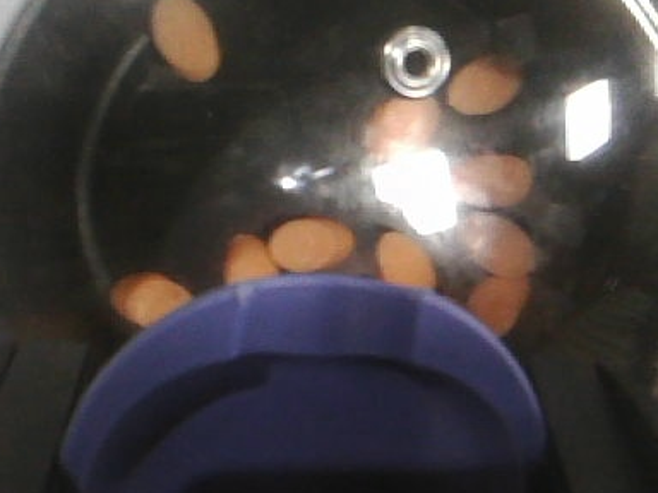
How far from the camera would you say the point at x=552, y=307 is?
26.1 cm.
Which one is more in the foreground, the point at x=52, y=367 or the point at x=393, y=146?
The point at x=52, y=367.
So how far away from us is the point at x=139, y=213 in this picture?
26.8 cm.
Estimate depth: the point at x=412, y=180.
27.3 cm.
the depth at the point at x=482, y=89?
27.0 cm.
